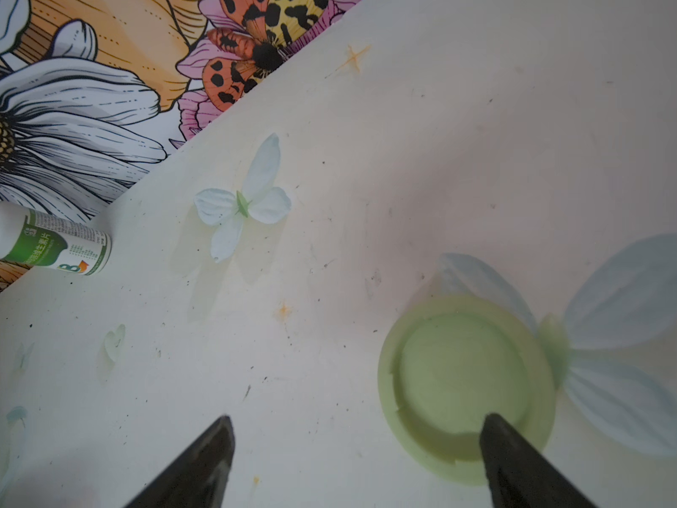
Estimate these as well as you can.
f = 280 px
**how much further is the surface at (122, 410) than the surface at (393, 118) from the cam
(Unit: cm)**
6.0 centimetres.

**Along the viewing direction, how far away is the pale green round lid at (463, 383) (cm)?**
13.7 centimetres.

**From this vantage point, how far off is the surface at (620, 200) (cm)?**
13.0 centimetres.

**From the camera, how far is the surface at (293, 98) (cm)?**
26.5 centimetres.

**Depth ordering question: the surface at (390, 79) in front of the surface at (91, 412) relative to the camera?**
Yes.

**What distance separates the surface at (390, 79) from the pale green round lid at (463, 383) (cm)?**
20.2 centimetres.

**Find the distance between the surface at (169, 417) and the camera. (Unit: cm)**
23.8 centimetres.

